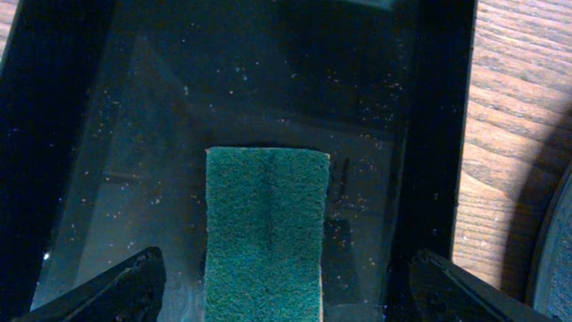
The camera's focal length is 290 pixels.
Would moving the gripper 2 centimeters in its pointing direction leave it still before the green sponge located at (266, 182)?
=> Yep.
